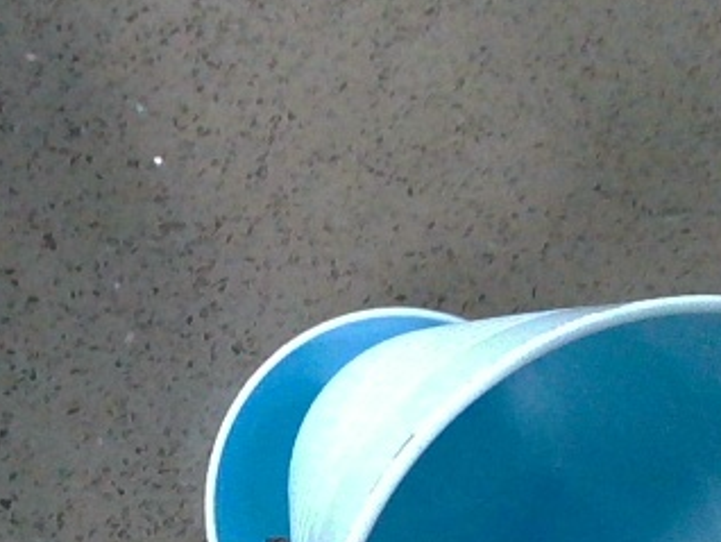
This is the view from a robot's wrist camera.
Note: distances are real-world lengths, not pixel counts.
The estimated distance from point (x=5, y=239) to point (x=153, y=30) is 0.074m.
The estimated depth of point (x=46, y=123) from the camera is 0.248m.
Between point (x=570, y=75) and point (x=164, y=370), the distance is 0.152m.
Along the camera's viewing axis, point (x=570, y=75) is 0.292m out.
The estimated depth of point (x=488, y=14) from the camera is 0.288m.
In this image, the depth of point (x=153, y=30) is roughly 0.261m.
Measured point to point, point (x=703, y=78) and point (x=488, y=14) are 0.072m apart.
